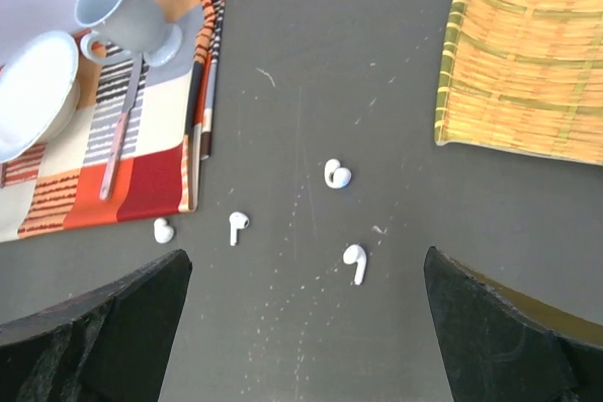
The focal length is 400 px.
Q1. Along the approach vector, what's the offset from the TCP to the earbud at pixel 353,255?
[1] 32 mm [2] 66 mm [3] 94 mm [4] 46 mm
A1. [3] 94 mm

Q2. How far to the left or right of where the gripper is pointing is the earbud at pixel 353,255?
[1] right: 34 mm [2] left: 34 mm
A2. [1] right: 34 mm

